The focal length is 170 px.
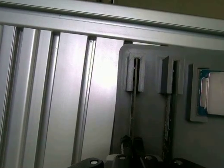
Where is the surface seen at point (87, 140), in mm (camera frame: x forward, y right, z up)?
(184, -27, -61)

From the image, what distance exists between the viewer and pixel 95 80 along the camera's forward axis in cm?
18.9

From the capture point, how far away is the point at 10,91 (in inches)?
7.41

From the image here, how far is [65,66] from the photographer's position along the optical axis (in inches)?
7.46

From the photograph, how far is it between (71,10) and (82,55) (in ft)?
0.168

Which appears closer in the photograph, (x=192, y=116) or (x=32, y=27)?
(x=192, y=116)

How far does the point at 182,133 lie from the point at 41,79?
16.2 centimetres

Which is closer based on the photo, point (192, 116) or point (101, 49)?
point (192, 116)

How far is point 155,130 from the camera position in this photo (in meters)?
0.177

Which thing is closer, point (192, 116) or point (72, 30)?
point (192, 116)

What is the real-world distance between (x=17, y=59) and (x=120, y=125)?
0.134m

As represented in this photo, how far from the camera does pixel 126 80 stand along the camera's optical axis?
0.599 feet

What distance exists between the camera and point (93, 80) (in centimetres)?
18.9

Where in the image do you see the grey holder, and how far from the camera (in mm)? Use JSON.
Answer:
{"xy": [152, 72], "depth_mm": 181}

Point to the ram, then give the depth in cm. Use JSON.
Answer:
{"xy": [132, 103], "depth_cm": 17.7}

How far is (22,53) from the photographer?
0.624 ft

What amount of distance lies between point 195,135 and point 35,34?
0.205 metres

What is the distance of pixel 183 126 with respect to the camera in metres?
0.176

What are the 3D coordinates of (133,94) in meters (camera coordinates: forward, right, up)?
(0.178, 0.022, -0.011)
